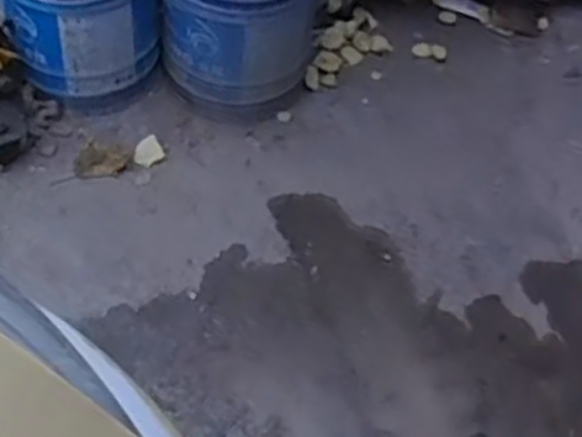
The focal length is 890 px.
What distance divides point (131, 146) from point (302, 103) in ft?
1.08

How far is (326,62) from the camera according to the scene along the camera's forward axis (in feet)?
5.41

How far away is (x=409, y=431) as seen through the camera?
1236 millimetres

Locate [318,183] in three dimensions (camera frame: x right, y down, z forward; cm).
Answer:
(4.6, -5.9, 147.7)

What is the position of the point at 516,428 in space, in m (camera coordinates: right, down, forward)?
(0.315, 0.295, 1.249)

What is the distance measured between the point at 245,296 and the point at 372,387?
0.760ft

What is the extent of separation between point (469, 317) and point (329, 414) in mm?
278

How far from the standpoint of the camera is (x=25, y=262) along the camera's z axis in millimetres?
1349

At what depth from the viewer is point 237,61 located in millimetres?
1447

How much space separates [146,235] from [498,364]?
57.3 cm

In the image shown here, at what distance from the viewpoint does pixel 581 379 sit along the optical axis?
4.310 feet

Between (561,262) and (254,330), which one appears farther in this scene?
(561,262)

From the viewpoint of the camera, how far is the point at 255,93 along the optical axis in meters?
1.50

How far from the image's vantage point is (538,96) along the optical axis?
5.341 feet

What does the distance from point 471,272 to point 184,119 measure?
552 mm

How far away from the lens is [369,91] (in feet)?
5.39

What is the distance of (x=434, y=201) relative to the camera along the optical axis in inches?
58.03

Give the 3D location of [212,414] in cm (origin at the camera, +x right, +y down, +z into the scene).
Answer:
(-10.7, 26.6, 120.7)

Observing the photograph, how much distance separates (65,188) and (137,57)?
250 mm

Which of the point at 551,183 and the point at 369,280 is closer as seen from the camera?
the point at 369,280

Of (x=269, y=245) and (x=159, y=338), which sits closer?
(x=159, y=338)
